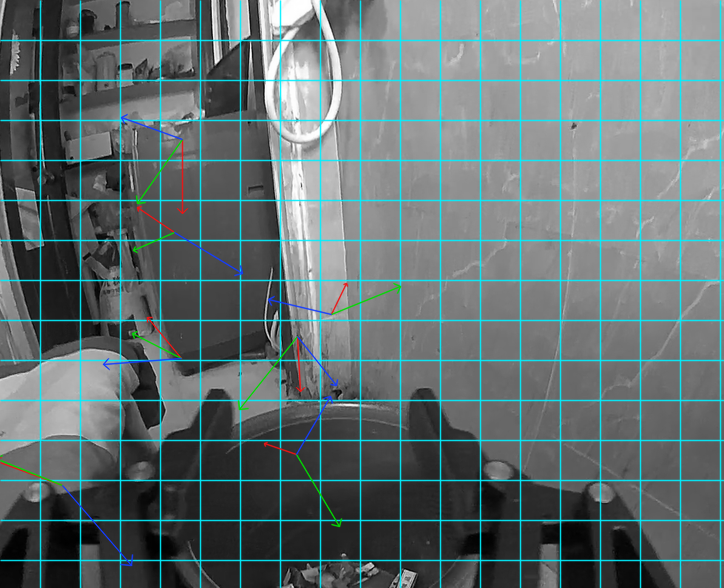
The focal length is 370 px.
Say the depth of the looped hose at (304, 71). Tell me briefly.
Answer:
Maybe 75.6 cm.
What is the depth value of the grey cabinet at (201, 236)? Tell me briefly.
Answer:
108.4 cm.
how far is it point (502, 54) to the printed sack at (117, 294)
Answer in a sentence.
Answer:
I get 163.4 cm.
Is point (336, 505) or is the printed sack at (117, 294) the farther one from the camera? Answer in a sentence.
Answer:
I think the printed sack at (117, 294).
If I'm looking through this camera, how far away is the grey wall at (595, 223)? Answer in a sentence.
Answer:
I'd say 38.6 cm.
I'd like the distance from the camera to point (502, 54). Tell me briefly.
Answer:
Around 41.7 cm.
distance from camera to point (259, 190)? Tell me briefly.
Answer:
115.9 cm.
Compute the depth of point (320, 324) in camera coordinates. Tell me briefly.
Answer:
Looks like 97.2 cm.
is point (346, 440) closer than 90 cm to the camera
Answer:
yes
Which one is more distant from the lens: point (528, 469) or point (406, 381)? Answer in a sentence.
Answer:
That's point (406, 381).
